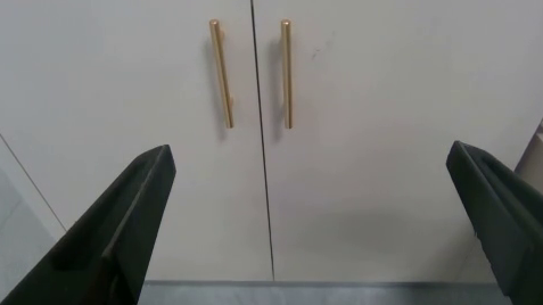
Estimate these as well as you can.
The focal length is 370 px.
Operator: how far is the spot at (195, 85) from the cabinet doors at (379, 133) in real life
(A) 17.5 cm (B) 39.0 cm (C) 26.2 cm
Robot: (C)
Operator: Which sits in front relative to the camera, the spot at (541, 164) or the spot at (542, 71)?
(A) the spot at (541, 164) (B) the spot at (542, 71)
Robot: (B)
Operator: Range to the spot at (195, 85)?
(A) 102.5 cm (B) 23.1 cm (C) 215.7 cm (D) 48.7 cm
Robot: (D)
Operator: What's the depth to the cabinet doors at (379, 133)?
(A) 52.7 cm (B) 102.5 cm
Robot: (A)
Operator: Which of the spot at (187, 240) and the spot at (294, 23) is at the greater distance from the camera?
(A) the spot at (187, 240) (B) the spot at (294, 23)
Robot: (A)
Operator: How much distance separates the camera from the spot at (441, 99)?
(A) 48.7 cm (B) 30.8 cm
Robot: (A)
